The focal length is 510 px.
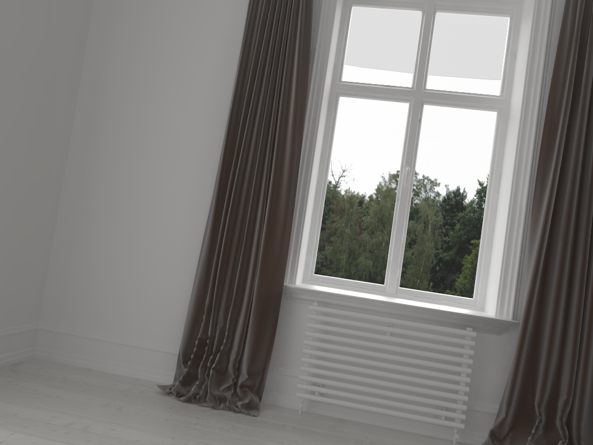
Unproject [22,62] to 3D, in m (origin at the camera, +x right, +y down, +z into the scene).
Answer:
(-1.45, -0.85, 2.72)

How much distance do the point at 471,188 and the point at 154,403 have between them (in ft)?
7.24

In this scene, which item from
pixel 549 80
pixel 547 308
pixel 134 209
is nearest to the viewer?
pixel 547 308

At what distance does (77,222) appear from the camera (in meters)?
3.17

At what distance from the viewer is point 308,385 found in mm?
2793

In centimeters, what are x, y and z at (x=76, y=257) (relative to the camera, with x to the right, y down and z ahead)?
(-135, 22, 315)

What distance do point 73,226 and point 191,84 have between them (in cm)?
114

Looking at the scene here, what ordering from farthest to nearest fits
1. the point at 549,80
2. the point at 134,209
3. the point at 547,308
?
the point at 134,209, the point at 549,80, the point at 547,308

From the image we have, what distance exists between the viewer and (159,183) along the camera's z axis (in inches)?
122

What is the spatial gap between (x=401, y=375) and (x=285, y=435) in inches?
27.5

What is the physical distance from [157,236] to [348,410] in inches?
58.7

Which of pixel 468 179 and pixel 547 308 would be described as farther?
pixel 468 179

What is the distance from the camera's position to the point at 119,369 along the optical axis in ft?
9.98

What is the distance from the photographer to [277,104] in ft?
9.63

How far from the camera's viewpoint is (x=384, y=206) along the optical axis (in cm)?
325

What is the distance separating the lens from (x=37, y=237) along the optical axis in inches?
120

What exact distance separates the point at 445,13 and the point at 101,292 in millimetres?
2778

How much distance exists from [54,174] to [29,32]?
0.81 m

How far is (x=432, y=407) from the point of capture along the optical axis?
9.11 feet

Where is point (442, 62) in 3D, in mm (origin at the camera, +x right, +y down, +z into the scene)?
(925, -1017, 3263)

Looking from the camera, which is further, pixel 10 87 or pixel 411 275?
pixel 411 275

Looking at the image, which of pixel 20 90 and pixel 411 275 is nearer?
pixel 20 90

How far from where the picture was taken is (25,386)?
2.60 metres
